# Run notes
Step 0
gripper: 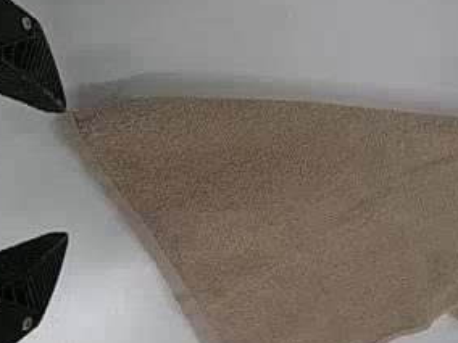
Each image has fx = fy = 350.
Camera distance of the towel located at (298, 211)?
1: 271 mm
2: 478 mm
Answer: 1
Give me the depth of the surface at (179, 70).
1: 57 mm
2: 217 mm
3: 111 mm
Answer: 2
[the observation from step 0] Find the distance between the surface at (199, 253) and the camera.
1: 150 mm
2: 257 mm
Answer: 2
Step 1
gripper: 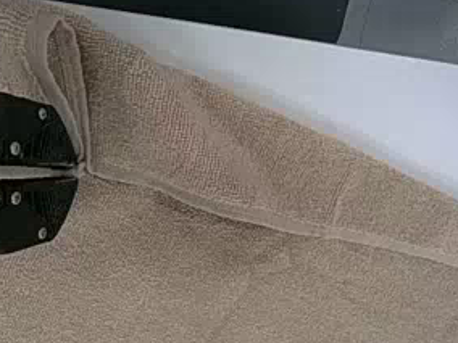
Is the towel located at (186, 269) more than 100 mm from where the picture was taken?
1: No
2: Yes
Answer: 2
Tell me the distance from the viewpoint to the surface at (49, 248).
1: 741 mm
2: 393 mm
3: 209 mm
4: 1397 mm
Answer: 3
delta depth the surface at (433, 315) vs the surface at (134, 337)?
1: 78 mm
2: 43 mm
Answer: 1
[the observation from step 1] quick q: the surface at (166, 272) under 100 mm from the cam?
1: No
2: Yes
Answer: 1
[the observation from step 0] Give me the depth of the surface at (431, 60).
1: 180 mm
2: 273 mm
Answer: 2
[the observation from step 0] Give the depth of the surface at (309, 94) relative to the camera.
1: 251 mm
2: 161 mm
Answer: 1
